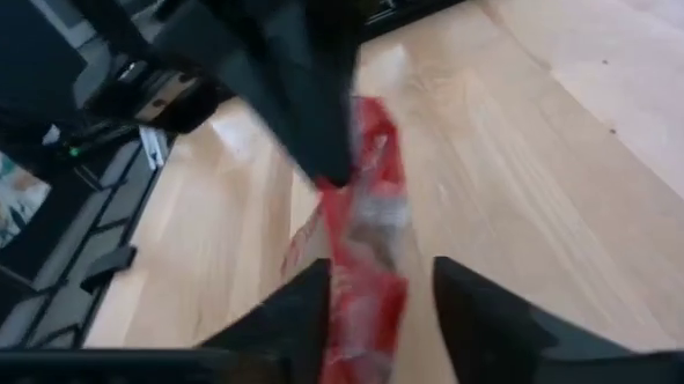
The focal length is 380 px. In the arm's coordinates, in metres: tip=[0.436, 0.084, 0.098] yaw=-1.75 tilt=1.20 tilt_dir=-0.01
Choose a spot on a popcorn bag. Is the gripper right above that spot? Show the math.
Popcorn bag: at (348, 234)
Spot straight below the gripper: (381, 272)
Offset right in the picture ≈ -0.007 m
Offset up in the picture ≈ 0.011 m
Picture right, in the arm's axes = (cos(yaw), sin(yaw)) = (cos(-1.75), sin(-1.75)) = (-0.178, -0.984)
Picture up, in the arm's axes = (-sin(yaw), cos(yaw)) = (0.984, -0.178)
Move = offset right × picture right + offset up × picture up = -0.007 × (-0.178, -0.984) + 0.011 × (0.984, -0.178) = (0.012, 0.005) m
New position = tip + move = (0.436, 0.084) + (0.012, 0.005) = (0.448, 0.089) m
Distance to move = √(0.012² + 0.005²) = 0.013 m
Lined up (within 0.02 m)? 0.013 < 0.02, so yes
